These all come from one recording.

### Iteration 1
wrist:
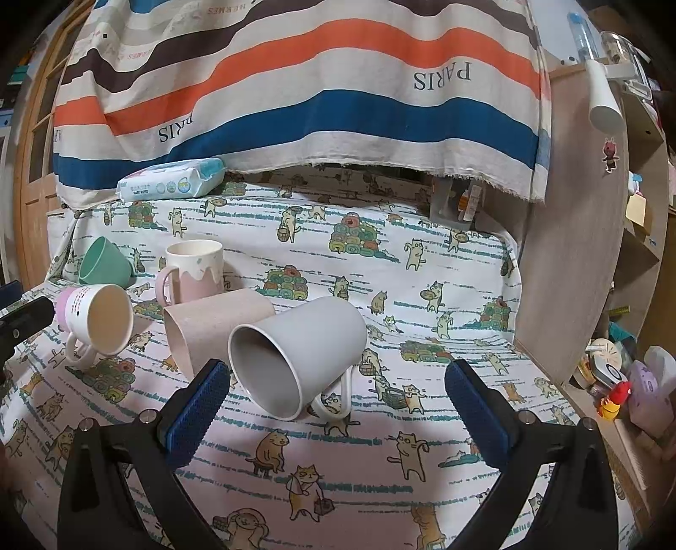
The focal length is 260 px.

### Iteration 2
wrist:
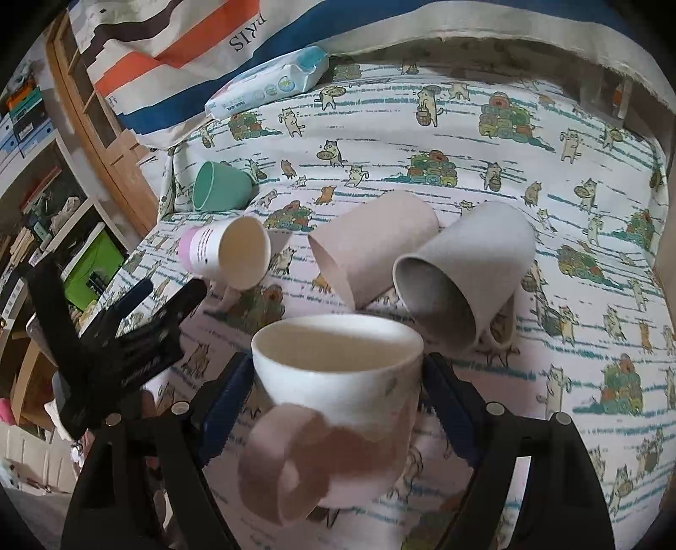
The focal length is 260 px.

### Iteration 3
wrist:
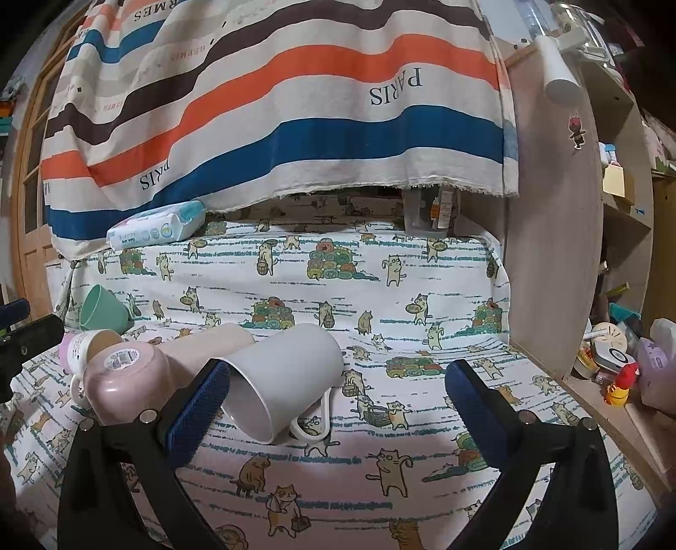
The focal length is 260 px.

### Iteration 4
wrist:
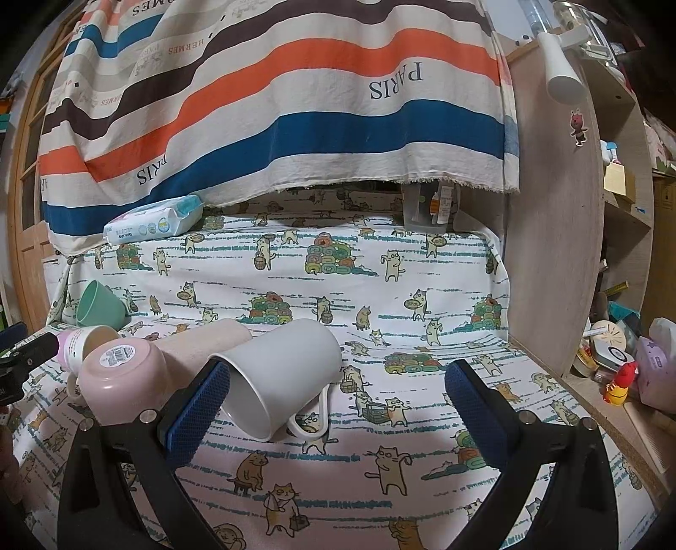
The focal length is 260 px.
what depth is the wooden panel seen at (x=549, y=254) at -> 282 millimetres
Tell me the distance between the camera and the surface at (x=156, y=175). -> 423 millimetres
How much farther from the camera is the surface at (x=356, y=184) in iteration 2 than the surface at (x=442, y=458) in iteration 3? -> 201 millimetres
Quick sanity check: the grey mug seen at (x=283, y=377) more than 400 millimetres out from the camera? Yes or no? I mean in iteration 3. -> No
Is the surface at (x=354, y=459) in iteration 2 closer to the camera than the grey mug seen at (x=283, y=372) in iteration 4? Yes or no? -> Yes
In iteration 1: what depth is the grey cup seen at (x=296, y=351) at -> 175 millimetres
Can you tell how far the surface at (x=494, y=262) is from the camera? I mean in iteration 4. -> 401 millimetres
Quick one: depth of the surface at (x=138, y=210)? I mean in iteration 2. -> 1056 millimetres
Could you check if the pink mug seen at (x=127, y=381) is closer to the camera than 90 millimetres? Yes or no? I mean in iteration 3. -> No
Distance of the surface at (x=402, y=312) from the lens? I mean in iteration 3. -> 423 millimetres
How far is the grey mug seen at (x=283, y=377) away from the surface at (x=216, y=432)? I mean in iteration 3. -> 98 millimetres
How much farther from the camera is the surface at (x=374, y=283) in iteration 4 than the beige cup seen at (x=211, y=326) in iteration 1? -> 204 millimetres
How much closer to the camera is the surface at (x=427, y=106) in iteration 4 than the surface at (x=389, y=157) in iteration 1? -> 87 millimetres
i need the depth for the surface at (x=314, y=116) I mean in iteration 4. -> 310 millimetres
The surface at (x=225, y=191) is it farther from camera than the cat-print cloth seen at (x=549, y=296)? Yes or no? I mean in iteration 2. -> Yes
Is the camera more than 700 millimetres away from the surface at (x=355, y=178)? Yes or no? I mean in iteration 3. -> No
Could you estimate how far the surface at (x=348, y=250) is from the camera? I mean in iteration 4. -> 391 millimetres
